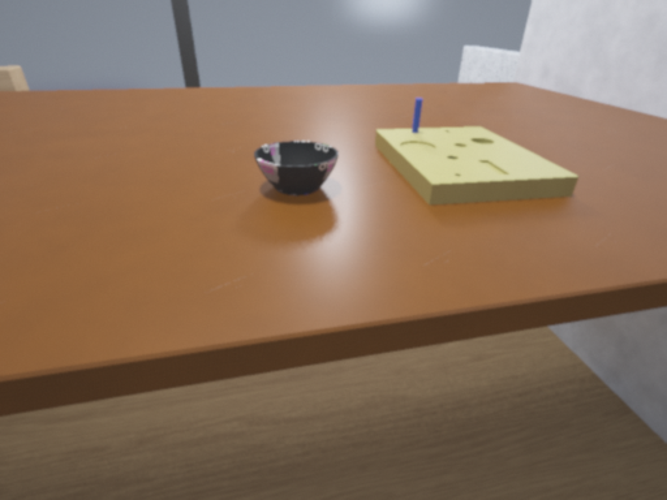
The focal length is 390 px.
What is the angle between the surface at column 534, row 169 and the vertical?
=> Approximately 90 deg
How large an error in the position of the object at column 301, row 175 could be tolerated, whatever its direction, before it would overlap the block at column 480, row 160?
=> Approximately 85 mm
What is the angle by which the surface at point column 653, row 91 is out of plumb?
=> Approximately 0 deg
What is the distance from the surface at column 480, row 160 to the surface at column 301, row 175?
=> Approximately 214 mm
